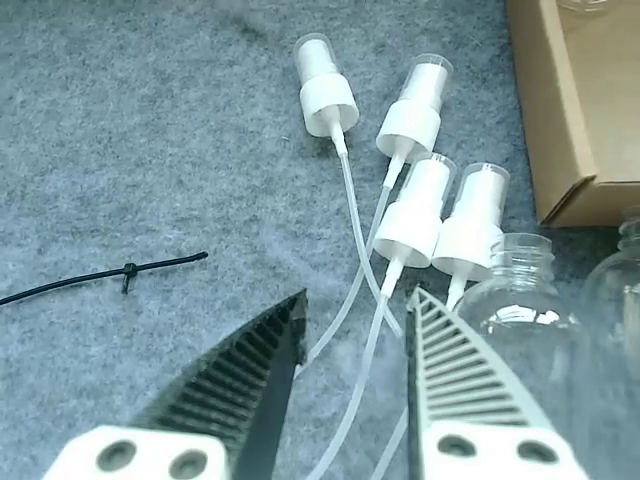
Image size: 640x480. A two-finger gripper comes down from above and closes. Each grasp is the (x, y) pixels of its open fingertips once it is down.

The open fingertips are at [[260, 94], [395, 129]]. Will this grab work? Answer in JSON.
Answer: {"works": false, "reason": "blocked"}

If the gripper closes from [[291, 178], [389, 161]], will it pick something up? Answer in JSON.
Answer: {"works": false, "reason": "slips"}

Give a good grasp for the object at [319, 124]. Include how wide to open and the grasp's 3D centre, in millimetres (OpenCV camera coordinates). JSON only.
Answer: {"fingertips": [[278, 127], [375, 92]], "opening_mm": 45, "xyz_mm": [3, -57, 199]}

